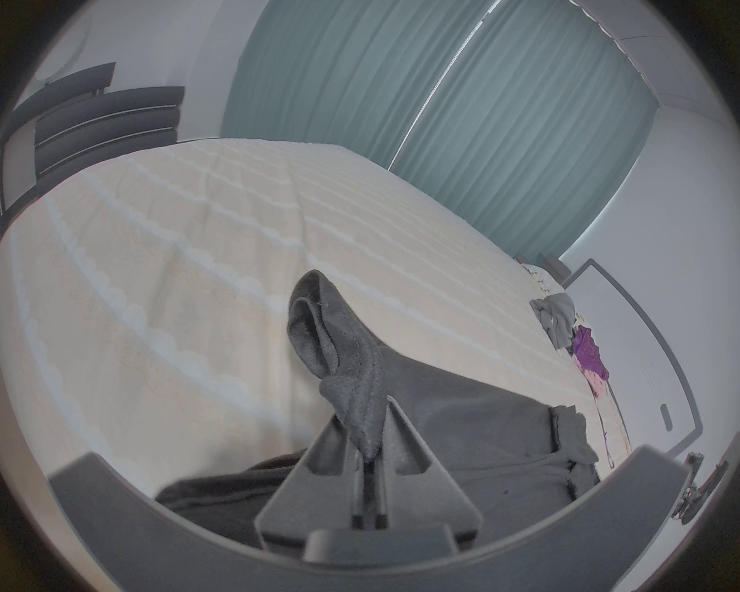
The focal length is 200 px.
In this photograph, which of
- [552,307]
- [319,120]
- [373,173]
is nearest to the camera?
[552,307]

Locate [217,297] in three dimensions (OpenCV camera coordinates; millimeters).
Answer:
(-116, 1, 131)

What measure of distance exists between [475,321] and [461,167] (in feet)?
4.675

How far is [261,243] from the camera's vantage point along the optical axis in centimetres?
18.8

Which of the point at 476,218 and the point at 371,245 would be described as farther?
the point at 476,218

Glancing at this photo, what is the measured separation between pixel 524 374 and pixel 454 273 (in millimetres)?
227

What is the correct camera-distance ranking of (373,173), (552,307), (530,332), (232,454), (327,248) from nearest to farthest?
(232,454) < (327,248) < (530,332) < (552,307) < (373,173)

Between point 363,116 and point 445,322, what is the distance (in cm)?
158.5

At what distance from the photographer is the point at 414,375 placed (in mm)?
162

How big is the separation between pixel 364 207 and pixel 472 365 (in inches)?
13.64

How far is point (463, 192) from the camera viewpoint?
4.328 feet

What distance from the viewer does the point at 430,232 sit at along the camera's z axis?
1.640 ft

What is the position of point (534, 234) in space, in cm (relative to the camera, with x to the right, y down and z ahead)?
(141.4, -53.0, 136.8)

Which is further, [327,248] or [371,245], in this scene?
[371,245]

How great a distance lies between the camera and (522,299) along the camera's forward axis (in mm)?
572

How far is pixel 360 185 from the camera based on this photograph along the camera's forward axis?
1.680ft

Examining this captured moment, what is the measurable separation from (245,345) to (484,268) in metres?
0.623

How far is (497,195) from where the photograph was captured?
4.152 feet

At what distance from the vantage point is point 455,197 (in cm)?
135.6

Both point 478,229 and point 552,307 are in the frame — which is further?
point 478,229

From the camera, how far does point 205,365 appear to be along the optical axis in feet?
0.323

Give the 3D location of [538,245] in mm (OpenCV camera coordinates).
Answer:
(1503, -451, 1421)

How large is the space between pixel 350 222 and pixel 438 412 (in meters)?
0.290
